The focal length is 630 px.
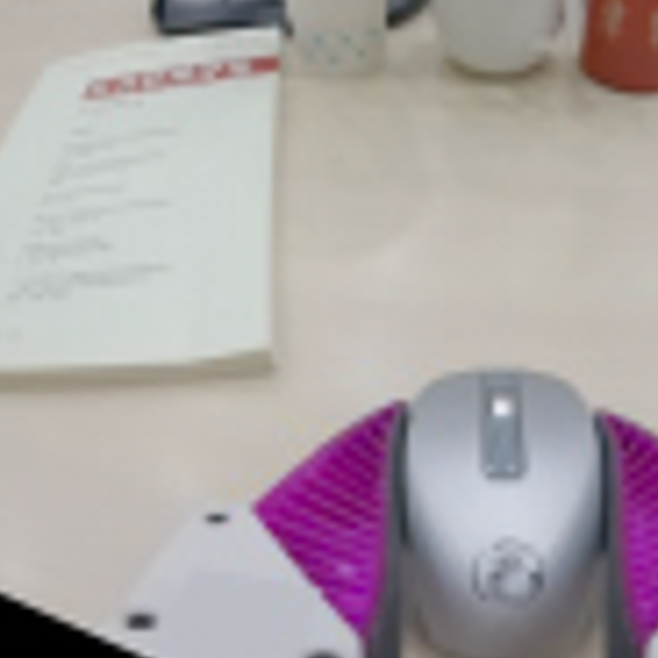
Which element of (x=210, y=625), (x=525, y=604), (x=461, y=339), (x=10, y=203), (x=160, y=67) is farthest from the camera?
(x=160, y=67)

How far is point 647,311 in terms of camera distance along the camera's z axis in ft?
0.74

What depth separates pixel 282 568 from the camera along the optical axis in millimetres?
99

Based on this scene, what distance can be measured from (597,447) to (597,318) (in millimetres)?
112

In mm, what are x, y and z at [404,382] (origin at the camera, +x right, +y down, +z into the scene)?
(26, 20, 226)

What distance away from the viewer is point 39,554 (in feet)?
0.65

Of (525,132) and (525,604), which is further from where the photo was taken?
(525,132)

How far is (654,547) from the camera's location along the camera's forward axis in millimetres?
96

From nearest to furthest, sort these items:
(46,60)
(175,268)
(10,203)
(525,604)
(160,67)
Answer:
(525,604), (175,268), (10,203), (160,67), (46,60)

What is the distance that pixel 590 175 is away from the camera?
0.909ft

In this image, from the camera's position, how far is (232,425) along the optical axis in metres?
0.23

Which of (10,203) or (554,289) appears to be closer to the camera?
(554,289)

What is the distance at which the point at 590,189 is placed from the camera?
10.65 inches

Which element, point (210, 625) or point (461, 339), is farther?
point (461, 339)

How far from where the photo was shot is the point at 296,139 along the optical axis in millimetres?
321

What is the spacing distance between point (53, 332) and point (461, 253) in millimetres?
177

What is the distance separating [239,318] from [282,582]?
15.0cm

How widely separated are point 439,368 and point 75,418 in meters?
0.14

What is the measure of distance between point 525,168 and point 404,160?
6.0 cm

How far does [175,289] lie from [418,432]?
0.465 ft

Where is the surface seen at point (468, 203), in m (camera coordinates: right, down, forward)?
(0.063, -0.057, 0.276)

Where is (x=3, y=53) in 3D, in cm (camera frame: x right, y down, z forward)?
(-29.9, -20.6, 44.8)

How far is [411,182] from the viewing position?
289mm
